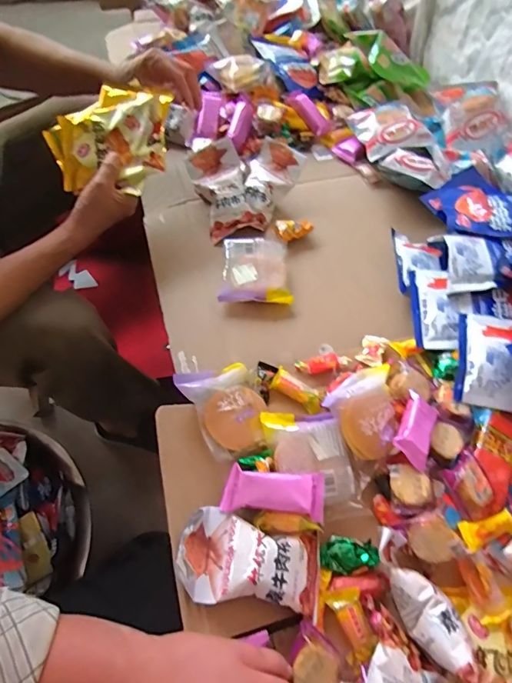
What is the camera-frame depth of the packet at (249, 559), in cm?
38.8
